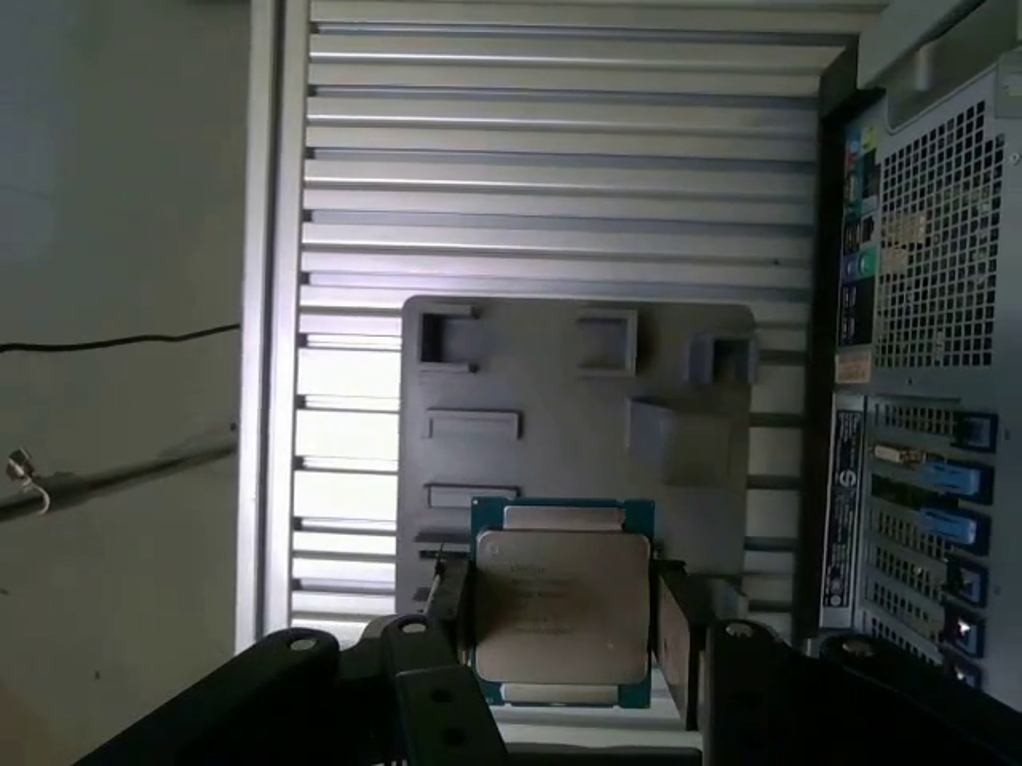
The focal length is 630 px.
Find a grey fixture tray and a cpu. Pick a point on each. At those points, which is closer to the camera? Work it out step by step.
Grey fixture tray: pixel (574, 343), depth ≈ 39.1 cm
Cpu: pixel (562, 615), depth ≈ 15.5 cm
Comparison: 15.5 < 39.1
Answer: cpu
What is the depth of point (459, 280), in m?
0.401
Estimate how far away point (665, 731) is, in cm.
40.2
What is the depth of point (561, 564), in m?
0.155
